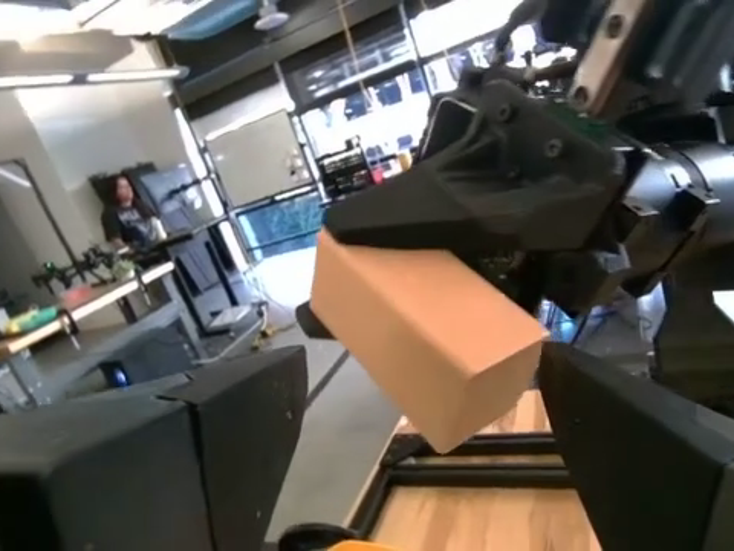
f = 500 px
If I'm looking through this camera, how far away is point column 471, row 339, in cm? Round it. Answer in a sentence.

Point column 471, row 339 has a depth from the camera of 10 centimeters.

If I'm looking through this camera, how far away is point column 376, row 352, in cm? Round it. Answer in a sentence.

Point column 376, row 352 has a depth from the camera of 12 centimeters.

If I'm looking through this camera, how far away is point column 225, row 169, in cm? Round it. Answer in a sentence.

Point column 225, row 169 has a depth from the camera of 504 centimeters.

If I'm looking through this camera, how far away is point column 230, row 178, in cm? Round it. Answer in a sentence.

Point column 230, row 178 has a depth from the camera of 505 centimeters.

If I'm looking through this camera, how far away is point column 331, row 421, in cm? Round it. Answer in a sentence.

Point column 331, row 421 has a depth from the camera of 249 centimeters.

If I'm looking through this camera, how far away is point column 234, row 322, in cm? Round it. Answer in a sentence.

Point column 234, row 322 has a depth from the camera of 419 centimeters.

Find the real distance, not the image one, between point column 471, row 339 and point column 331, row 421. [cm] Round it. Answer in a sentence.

Point column 471, row 339 and point column 331, row 421 sit about 250 centimeters from each other.

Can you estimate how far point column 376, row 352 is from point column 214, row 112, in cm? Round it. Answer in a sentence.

Between point column 214, row 112 and point column 376, row 352, the distance is 548 centimeters.

